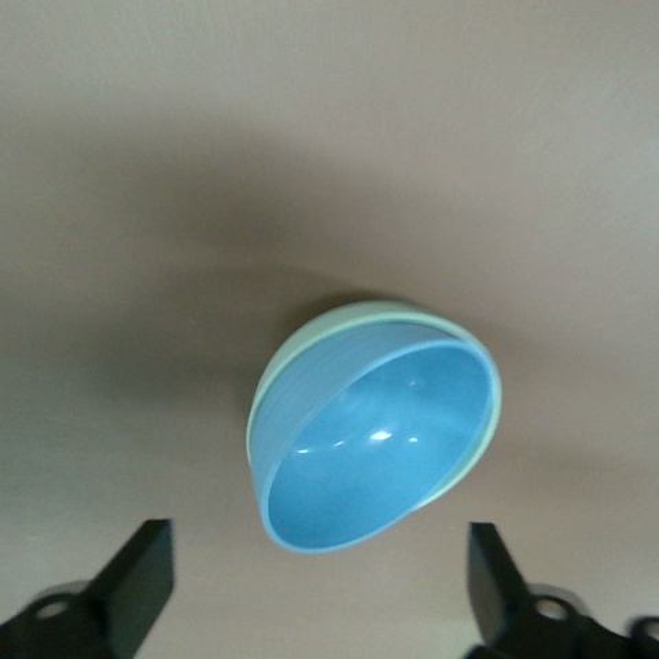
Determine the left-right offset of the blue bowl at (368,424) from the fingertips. I'd say 0.7 inches to the right.
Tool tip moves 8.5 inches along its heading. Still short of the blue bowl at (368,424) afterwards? no
